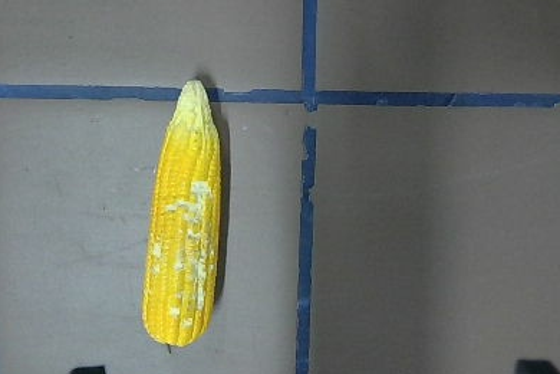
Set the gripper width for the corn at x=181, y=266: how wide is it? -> 4.5 centimeters
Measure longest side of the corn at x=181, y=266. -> 18.2 centimeters
